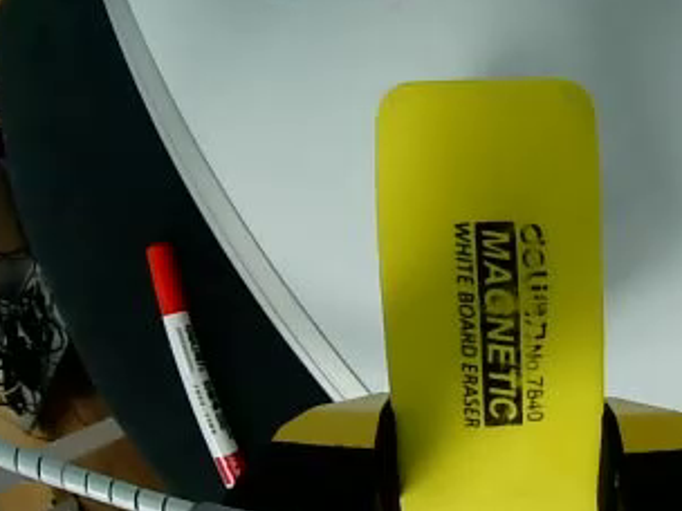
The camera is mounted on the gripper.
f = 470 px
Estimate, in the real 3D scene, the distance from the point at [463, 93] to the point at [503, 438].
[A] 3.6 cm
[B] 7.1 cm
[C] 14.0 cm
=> [B] 7.1 cm
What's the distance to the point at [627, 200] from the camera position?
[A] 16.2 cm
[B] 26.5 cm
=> [A] 16.2 cm
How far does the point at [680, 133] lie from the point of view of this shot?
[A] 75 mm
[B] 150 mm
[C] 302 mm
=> [B] 150 mm
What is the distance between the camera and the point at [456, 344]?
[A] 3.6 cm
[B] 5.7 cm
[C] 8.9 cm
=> [C] 8.9 cm
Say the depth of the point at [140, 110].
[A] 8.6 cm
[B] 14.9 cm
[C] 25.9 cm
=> [C] 25.9 cm
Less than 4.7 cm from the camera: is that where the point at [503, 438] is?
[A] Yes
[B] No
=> [B] No
